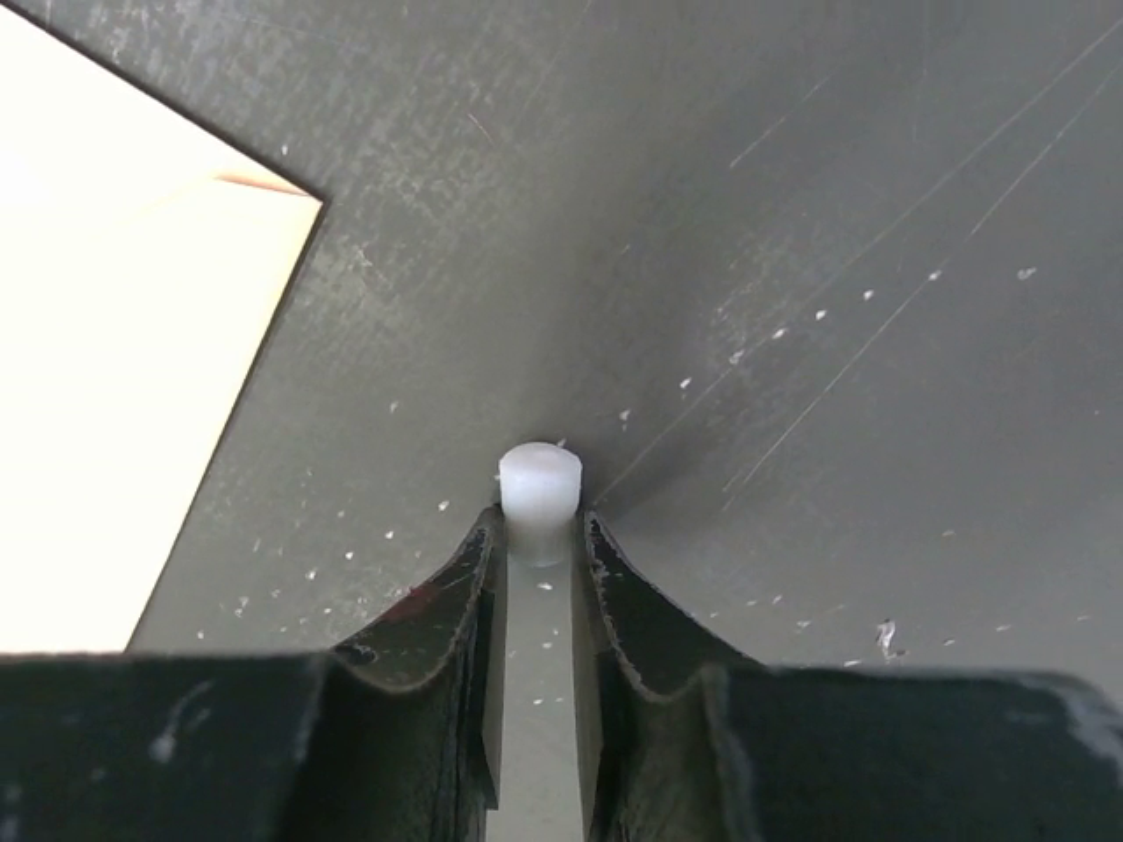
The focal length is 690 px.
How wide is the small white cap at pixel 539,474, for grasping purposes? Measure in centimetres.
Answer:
1.5 centimetres
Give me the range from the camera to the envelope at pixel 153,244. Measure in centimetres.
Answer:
12.6 centimetres
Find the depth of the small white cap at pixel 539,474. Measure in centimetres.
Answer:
13.1 centimetres
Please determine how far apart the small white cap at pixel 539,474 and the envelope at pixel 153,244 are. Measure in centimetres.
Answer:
8.3 centimetres
